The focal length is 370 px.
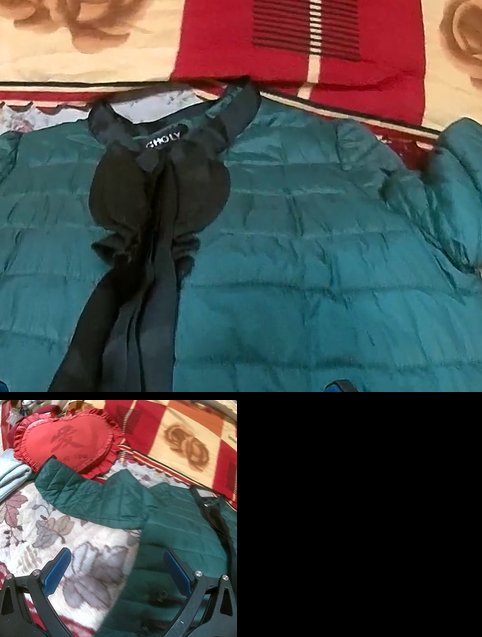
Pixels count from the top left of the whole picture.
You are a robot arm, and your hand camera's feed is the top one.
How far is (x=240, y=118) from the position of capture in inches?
14.18

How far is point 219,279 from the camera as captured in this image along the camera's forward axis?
0.203m

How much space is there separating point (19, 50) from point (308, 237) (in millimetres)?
377

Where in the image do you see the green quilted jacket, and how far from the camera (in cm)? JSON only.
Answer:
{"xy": [307, 284], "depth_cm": 20.6}

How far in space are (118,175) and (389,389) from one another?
256 millimetres

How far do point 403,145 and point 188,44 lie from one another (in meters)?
0.257

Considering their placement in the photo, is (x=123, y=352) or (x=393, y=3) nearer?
(x=123, y=352)

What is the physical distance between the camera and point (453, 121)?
0.379 m

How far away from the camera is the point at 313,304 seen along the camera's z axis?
193 mm

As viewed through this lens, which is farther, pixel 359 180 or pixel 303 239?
pixel 359 180

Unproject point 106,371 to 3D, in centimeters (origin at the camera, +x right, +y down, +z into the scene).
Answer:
(-6.2, 8.2, 15.2)

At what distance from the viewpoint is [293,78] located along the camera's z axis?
0.375m

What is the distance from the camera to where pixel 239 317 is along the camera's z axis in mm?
183

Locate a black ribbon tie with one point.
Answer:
[121, 332]

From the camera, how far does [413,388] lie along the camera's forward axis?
0.153 metres

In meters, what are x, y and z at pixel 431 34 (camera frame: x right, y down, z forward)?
(0.237, -0.204, 0.377)

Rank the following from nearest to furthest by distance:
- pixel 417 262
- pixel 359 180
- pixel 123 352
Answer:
pixel 123 352 → pixel 417 262 → pixel 359 180

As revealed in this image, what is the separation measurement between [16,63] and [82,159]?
164 millimetres

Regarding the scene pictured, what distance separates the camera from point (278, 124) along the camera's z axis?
1.192 feet
